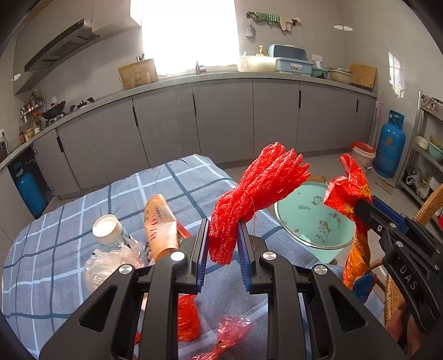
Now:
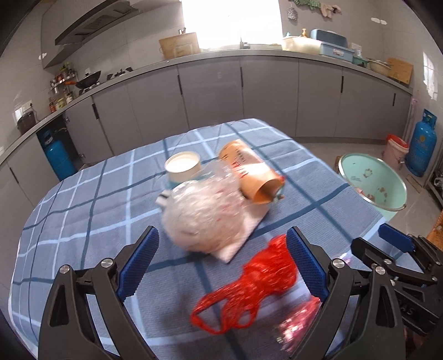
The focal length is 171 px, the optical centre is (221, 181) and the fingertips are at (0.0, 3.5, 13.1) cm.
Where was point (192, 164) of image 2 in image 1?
[111, 228]
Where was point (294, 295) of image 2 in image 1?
[200, 344]
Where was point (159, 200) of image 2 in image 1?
[87, 263]
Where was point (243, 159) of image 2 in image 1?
[160, 217]
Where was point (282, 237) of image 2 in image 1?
[182, 300]
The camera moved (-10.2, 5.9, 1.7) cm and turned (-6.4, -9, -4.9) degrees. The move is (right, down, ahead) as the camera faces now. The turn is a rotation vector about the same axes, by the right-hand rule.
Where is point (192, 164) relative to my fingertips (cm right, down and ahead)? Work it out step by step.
In image 1: (111, 228)
Lens distortion: too large to triangulate
Estimated depth ≈ 23.6 cm
Right of the camera ≈ -4.2 cm
Down from the camera ≈ -2.4 cm
Offset = (right, down, depth) - fingertips = (-4.2, -2.4, 23.6) - (0.0, 3.5, 13.1) = (-4.2, -5.9, 10.5) cm
Is that point where the fingertips would close? no
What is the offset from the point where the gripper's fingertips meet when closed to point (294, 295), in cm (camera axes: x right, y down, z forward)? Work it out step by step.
In image 1: (200, 344)
Lens distortion: too large to triangulate
Estimated depth ≈ 15.4 cm
Right of the camera ≈ 8.5 cm
Down from the camera ≈ 13.3 cm
Offset = (right, down, depth) - fingertips = (8.5, 13.3, 15.4) - (0.0, 3.5, 13.1) = (8.5, 9.8, 2.3) cm
Is that point where the fingertips would close? no
